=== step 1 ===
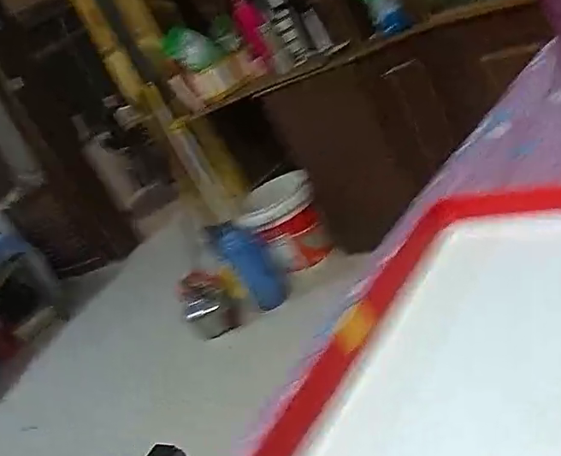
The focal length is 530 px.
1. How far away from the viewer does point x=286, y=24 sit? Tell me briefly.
It's about 6.1 ft away.
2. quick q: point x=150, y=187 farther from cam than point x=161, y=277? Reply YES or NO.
YES.
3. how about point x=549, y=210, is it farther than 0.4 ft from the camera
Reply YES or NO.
YES.
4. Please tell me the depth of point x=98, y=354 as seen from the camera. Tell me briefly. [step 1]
Close to 8.4 ft.
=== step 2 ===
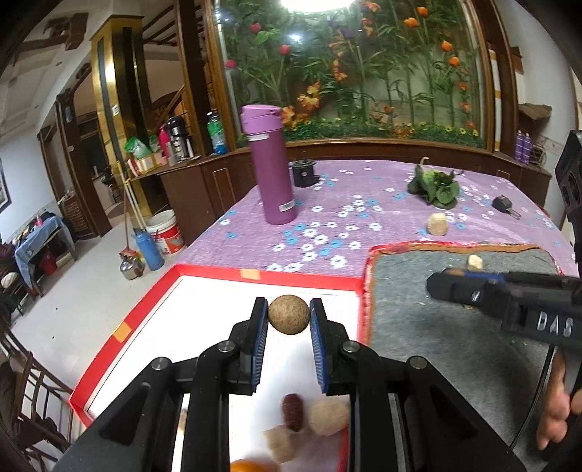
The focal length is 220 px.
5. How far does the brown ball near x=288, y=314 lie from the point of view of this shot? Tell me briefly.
0.4 ft from the camera.
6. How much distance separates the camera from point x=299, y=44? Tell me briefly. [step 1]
About 6.2 ft.
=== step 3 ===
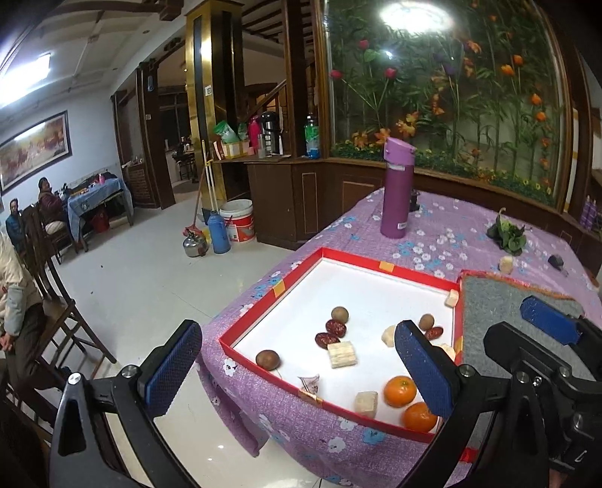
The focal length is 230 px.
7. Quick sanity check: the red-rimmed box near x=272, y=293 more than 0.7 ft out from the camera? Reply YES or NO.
YES.
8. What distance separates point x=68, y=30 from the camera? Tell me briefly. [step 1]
I'd estimate 15.5 ft.
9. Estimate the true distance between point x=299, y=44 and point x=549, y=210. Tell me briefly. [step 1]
I get 5.6 ft.
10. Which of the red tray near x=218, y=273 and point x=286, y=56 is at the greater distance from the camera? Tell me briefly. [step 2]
Point x=286, y=56 is more distant.
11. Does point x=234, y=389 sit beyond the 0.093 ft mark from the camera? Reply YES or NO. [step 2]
YES.
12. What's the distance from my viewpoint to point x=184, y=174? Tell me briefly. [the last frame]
The depth is 13.9 ft.
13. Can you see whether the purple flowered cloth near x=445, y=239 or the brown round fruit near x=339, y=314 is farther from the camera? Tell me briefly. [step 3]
That would be the purple flowered cloth.
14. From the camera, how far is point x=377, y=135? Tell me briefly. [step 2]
3.9 ft or so.
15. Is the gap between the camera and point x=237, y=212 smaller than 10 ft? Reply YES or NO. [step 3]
YES.
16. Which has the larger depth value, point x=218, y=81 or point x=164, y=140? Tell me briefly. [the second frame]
I'd go with point x=164, y=140.
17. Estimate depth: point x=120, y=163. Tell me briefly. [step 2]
The depth is 5.0 ft.
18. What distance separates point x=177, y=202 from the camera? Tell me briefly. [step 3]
11.1 ft, roughly.
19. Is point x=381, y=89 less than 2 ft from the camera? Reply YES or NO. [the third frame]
NO.
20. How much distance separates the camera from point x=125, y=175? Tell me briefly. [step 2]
It's about 5.2 ft away.
